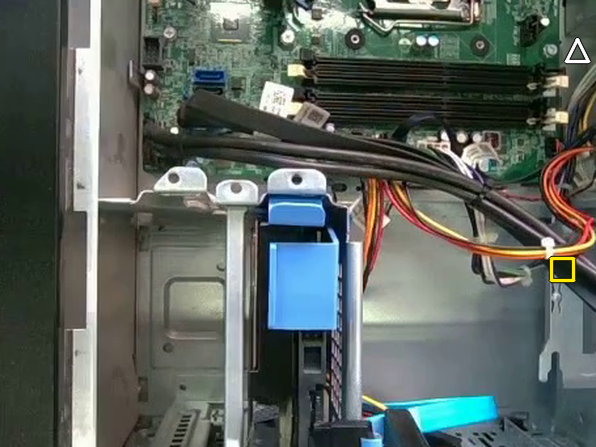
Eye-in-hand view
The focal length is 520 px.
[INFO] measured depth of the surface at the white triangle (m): 0.320
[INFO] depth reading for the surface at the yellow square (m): 0.229
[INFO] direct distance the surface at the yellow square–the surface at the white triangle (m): 0.167
